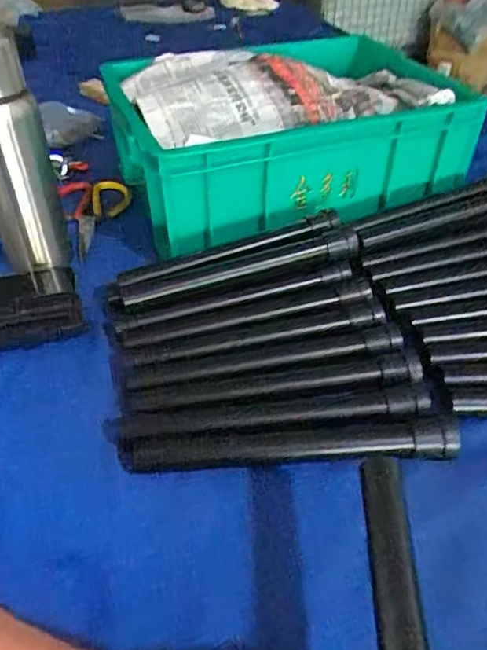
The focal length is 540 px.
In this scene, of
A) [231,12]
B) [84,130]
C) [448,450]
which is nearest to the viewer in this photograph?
[448,450]

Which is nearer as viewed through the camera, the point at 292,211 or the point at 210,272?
the point at 210,272

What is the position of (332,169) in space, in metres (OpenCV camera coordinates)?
(0.099, -0.172, 0.599)

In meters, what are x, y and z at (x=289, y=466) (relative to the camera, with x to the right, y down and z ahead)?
(0.035, 0.108, 0.415)

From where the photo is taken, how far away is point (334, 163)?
1.945 feet

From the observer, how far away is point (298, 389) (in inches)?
18.12

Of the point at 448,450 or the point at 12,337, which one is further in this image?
the point at 12,337

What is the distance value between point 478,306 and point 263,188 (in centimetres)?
25.2

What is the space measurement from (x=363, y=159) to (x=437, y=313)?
0.20 metres

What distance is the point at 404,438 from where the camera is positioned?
16.45 inches

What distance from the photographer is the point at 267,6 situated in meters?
1.53

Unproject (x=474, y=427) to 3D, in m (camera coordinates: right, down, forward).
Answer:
(0.186, 0.083, 0.436)

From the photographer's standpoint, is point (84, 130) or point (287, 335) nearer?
point (287, 335)

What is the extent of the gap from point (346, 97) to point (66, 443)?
19.52 inches

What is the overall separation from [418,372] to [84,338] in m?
0.31

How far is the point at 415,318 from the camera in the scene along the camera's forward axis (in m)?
0.52

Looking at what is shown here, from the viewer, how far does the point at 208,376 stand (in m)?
0.47

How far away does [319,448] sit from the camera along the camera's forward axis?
0.42m

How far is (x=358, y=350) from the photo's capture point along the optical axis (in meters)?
0.49

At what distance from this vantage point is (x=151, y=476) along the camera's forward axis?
41.6 cm

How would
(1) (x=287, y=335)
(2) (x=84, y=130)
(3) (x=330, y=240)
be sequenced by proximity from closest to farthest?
(1) (x=287, y=335) → (3) (x=330, y=240) → (2) (x=84, y=130)

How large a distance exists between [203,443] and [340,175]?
1.147 ft

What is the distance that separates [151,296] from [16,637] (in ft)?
1.03
